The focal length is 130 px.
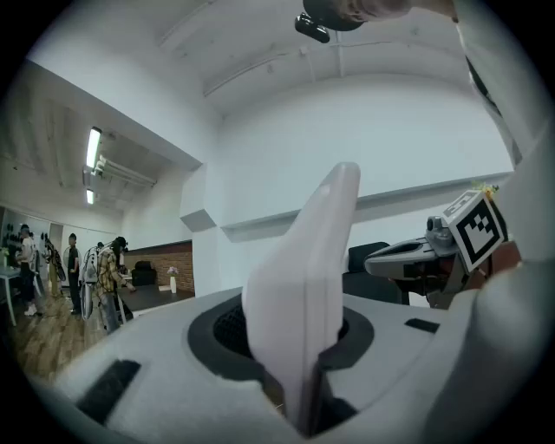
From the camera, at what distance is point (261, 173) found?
110.7 cm

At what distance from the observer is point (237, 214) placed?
112.4 centimetres

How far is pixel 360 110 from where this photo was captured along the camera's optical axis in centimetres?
86.7

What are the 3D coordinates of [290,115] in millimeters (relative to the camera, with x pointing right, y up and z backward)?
(138, 1073, -1128)

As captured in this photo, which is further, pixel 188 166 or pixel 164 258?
pixel 164 258

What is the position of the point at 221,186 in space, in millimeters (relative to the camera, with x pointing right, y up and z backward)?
(-577, 344, -1268)

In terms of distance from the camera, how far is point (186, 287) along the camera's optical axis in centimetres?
150.2

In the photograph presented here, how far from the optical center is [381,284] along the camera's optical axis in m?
0.657

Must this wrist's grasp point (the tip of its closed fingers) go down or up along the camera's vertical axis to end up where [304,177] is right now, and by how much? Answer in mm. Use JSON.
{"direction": "up", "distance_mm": 379}

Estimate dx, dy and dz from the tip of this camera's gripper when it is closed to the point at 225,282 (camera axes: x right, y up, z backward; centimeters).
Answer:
(-48.7, -51.6, -97.2)

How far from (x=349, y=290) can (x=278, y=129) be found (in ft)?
4.880

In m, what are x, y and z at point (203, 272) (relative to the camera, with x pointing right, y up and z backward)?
(-0.729, -0.519, -1.136)

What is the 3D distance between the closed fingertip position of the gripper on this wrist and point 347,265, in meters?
0.967

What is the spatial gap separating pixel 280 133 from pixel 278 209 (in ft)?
2.496

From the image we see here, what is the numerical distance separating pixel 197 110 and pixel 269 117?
87.4cm

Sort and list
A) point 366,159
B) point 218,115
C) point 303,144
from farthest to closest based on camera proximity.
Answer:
point 218,115 > point 303,144 > point 366,159

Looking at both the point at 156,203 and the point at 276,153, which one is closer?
the point at 276,153

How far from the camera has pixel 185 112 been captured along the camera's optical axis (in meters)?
0.964

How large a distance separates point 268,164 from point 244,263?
94.1 cm

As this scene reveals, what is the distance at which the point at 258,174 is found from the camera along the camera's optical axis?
111.6 cm

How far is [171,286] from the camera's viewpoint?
1.353 m

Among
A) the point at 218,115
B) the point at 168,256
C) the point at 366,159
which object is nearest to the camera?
the point at 366,159

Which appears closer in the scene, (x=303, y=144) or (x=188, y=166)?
(x=303, y=144)

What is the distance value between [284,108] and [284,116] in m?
0.147

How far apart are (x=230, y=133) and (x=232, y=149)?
1.052ft

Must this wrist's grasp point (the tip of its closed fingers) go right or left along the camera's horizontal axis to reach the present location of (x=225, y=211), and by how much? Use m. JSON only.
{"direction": "left", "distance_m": 0.504}

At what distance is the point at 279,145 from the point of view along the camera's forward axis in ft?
3.602
